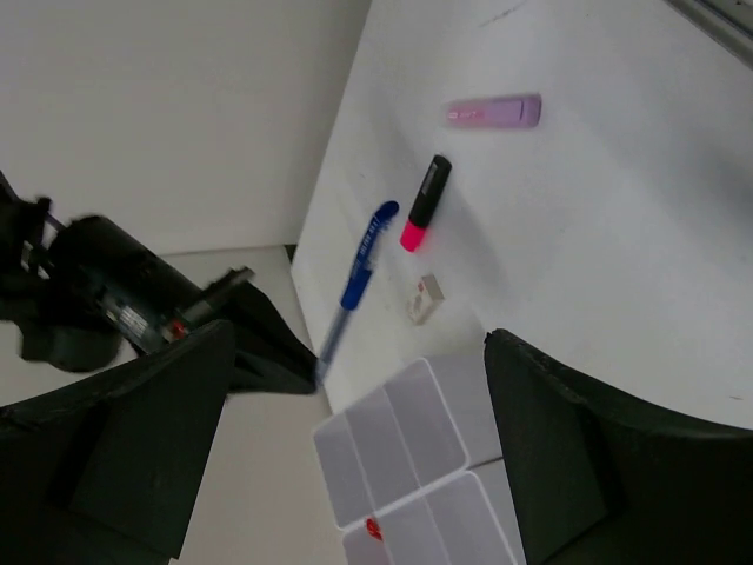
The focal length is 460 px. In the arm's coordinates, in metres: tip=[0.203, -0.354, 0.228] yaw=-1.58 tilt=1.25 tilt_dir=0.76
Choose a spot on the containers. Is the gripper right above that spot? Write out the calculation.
Containers: at (412, 465)
Spot straight below the gripper: (734, 296)
Gap right in the image ≈ -0.171 m
Gap up in the image ≈ -0.157 m
Image right, in the arm's axes = (cos(yaw), sin(yaw)) = (cos(-1.58), sin(-1.58)) = (-0.009, -1.000)
Image up, in the arm's axes = (-sin(yaw), cos(yaw)) = (1.000, -0.009)
Move = gap right × image right + gap up × image up = -0.171 × (-0.009, -1.000) + (-0.157) × (1.000, -0.009) = (-0.155, 0.172) m
Target = tip + move = (0.203, -0.354) + (-0.155, 0.172) = (0.048, -0.182) m
Distance to move = √((-0.155)² + 0.172²) = 0.232 m
Lined up (within 0.02 m)? 0.232 ≥ 0.02, so no
